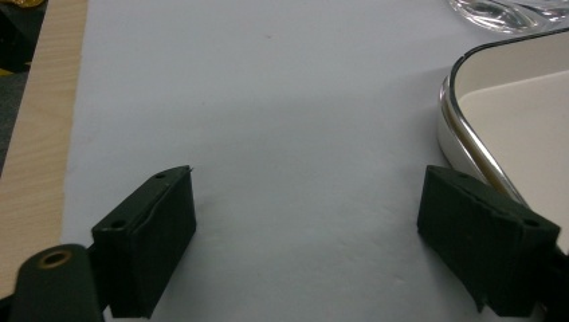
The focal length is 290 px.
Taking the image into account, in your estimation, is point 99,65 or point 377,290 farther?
point 99,65

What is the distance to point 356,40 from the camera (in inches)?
5.89

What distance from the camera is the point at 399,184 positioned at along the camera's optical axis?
110mm

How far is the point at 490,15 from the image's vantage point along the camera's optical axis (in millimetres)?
156

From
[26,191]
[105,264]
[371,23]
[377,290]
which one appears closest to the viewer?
[105,264]

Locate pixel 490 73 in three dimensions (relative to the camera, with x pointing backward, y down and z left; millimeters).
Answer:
(-118, -36, -85)

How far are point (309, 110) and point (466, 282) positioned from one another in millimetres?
84

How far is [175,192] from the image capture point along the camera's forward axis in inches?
3.07

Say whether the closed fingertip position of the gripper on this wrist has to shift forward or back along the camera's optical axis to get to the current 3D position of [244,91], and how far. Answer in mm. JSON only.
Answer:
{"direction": "forward", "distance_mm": 20}

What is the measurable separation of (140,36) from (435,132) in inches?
5.97

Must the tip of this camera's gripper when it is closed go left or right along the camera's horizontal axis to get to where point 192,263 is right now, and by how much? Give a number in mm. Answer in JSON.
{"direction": "left", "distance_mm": 41}

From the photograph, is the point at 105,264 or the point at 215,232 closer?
the point at 105,264

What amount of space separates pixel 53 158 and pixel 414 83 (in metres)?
0.17

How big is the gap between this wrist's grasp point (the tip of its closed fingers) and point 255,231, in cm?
2.9

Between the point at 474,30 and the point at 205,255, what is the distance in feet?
0.57

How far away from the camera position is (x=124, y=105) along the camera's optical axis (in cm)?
12.9

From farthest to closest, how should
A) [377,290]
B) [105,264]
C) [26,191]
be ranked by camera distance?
[26,191] → [377,290] → [105,264]

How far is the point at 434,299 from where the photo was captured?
9.1 cm

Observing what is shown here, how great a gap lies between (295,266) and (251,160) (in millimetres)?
43

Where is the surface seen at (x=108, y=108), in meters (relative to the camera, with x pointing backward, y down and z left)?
(-0.128, -0.023, 0.078)

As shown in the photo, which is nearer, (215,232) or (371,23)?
(215,232)

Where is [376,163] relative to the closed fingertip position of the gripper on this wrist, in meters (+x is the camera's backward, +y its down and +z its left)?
(-0.002, -0.006, -0.026)

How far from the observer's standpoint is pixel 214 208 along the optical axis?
10.5 cm

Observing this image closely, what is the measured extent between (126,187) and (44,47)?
0.13 m

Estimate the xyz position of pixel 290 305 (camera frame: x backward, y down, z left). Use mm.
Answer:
(-90, 45, -2)

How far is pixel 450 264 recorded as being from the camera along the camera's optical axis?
2.93 inches

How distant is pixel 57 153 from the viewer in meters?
0.14
